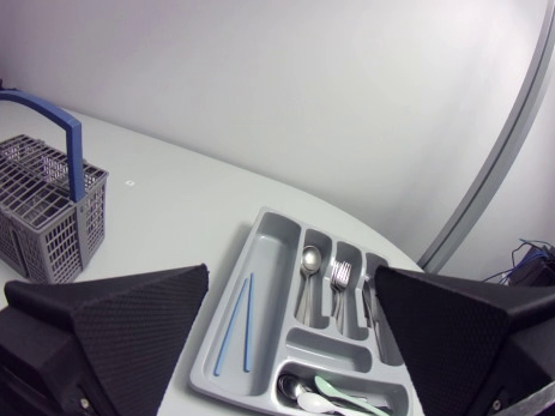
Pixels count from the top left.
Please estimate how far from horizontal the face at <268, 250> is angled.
2°
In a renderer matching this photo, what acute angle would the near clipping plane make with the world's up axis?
28°
